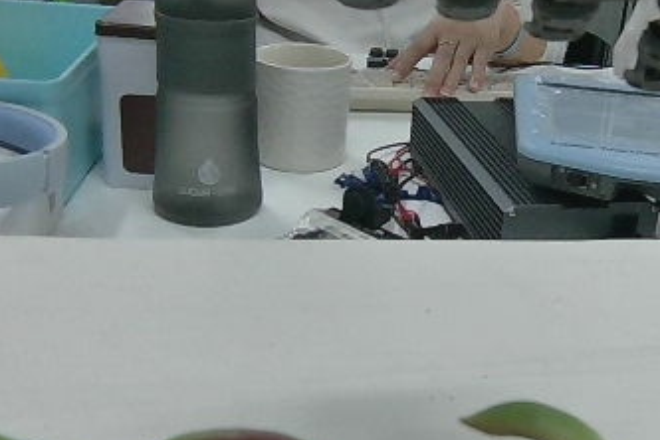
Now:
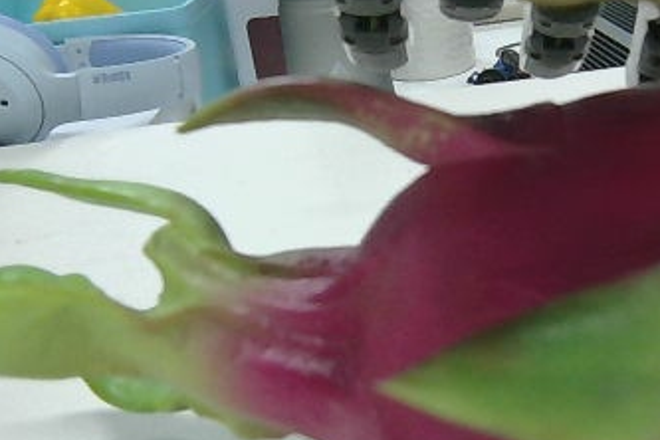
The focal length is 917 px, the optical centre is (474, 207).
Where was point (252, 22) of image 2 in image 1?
[126, 99]
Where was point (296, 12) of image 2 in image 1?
[174, 107]
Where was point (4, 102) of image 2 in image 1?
out of view
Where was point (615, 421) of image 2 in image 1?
out of view
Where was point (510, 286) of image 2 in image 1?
out of view
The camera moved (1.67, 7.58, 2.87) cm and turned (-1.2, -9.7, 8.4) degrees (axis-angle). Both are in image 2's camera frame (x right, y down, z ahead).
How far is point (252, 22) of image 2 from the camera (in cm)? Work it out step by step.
In image 1: (126, 99)
Lens distortion: small
Without the rotation = (126, 99) rotated by (1.2, 9.7, -8.4) degrees = (281, 124)
Shift in y = 124 − 22 = 102 px
Pixels from centre = 124 − 207 = -83 px
Depth = (focal length × move down − pixels from centre × move ahead) / shift = (917 × 7.58 − (-83) × 2.87) / 102 = (6950.86 − (-238.21)) / 102 = 7189.07 / 102 = 70.5 cm
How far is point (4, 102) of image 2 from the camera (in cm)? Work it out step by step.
In image 1: out of view, so can't triangulate
Estimated depth ≈ 47.3 cm
